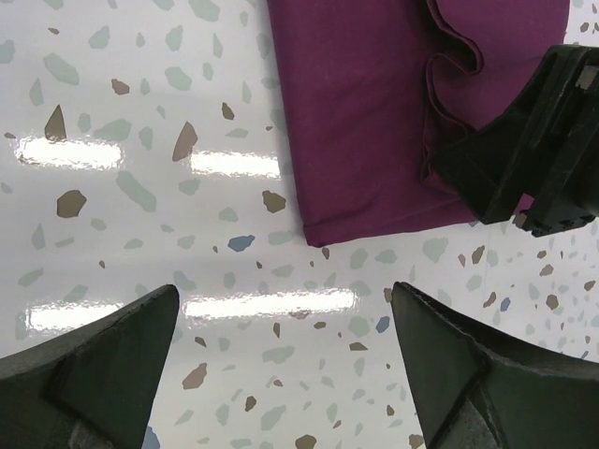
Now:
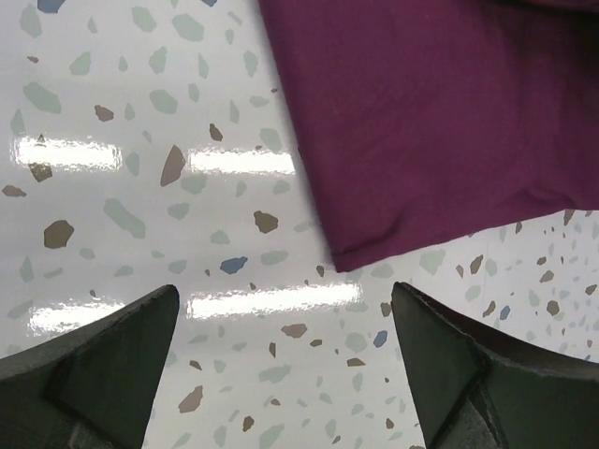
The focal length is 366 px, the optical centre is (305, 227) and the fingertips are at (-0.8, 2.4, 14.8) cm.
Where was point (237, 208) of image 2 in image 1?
[246, 186]
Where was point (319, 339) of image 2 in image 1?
[323, 321]
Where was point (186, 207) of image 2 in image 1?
[197, 183]
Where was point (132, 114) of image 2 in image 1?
[147, 89]
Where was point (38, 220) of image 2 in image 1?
[52, 189]
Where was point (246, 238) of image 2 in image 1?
[254, 216]
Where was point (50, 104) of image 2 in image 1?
[68, 75]
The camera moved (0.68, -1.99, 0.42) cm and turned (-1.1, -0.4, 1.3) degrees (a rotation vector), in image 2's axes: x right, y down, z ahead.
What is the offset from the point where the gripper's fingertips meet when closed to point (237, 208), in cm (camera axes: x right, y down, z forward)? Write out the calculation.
Same point in image 1: (246, 186)
Lens distortion: small
Corrected for the turn = (246, 186) rotated by (1.1, 0.4, -1.3) degrees = (247, 180)
Parallax in y = 180 − 208 = -28 px
Pixels from centre = 180 − 227 = -47 px
Depth = (focal length × move down − pixels from centre × move ahead) / parallax = (366 × (-1.99) − (-47) × 0.42) / (-28) = (-728.34 − (-19.74)) / (-28) = -708.6 / (-28) = 25.3 cm
Right of the camera = (x − centre x) × depth / focal length = (237 − 305) × 25.3 / 366 = -4.7 cm
Down from the camera = (y − centre y) × depth / focal length = (208 − 227) × 25.3 / 366 = -1.3 cm
From the fingertips = (right, down, depth) − fingertips = (-4.7, -1.3, 25.3) − (-0.8, 2.4, 14.8) = (-3.9, -3.7, 10.5) cm
Is that point where the fingertips would close? no
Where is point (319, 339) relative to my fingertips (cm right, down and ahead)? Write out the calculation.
Same point in image 1: (323, 321)
Lens distortion: small
Corrected for the turn = (323, 321) rotated by (1.1, 0.4, -1.3) degrees = (328, 313)
Parallax in y = 313 − 339 = -26 px
Pixels from centre = 313 − 227 = 86 px
Depth = (focal length × move down − pixels from centre × move ahead) / parallax = (366 × (-1.99) − 86 × 0.42) / (-26) = (-728.34 − 36.12) / (-26) = -764.46 / (-26) = 29.4 cm
Right of the camera = (x − centre x) × depth / focal length = (319 − 305) × 29.4 / 366 = 1.1 cm
Down from the camera = (y − centre y) × depth / focal length = (339 − 227) × 29.4 / 366 = 9.0 cm
From the fingertips = (right, down, depth) − fingertips = (1.1, 9.0, 29.4) − (-0.8, 2.4, 14.8) = (1.9, 6.6, 14.6) cm
Is that point where the fingertips would close? no
